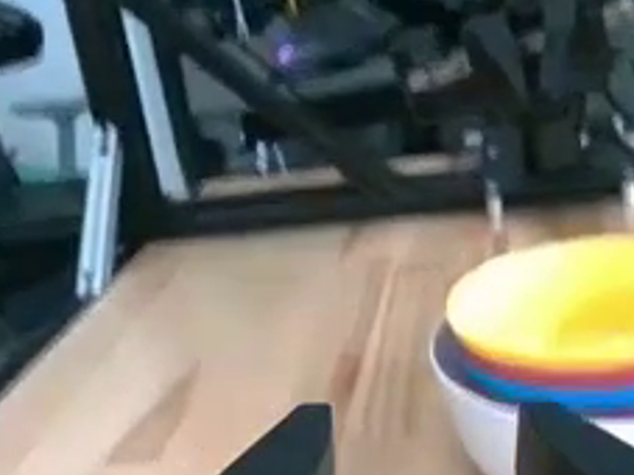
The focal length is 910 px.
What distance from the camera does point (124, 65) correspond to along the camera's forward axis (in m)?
0.780

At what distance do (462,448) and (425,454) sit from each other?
0.057 ft

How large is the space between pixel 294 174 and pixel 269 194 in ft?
0.165

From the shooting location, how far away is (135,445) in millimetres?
484

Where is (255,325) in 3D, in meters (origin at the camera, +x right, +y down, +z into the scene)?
(-0.041, 0.060, 0.615)

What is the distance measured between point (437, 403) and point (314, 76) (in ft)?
2.406

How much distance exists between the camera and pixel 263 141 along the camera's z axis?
2.916 feet

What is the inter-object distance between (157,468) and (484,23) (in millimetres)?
323

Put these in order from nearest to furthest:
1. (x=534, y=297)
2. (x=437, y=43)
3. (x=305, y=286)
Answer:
(x=534, y=297), (x=437, y=43), (x=305, y=286)

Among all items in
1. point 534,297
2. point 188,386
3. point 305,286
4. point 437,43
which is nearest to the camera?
point 534,297

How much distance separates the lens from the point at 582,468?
0.274 feet

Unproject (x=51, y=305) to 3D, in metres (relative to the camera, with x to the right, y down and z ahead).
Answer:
(-0.207, 0.054, 0.717)

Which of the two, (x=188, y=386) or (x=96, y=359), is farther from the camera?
(x=96, y=359)

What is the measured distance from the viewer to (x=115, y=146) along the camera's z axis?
30.83 inches

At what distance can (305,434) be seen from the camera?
0.308 feet

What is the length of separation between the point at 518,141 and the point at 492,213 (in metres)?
0.093

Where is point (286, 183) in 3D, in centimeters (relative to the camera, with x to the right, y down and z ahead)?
(-2.8, -5.1, 87.0)

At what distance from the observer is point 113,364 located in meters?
0.594

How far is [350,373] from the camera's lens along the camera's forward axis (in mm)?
521

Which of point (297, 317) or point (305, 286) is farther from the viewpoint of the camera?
point (305, 286)

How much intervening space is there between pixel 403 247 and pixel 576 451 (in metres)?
0.624

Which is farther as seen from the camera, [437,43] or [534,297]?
[437,43]

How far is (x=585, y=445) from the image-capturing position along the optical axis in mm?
90
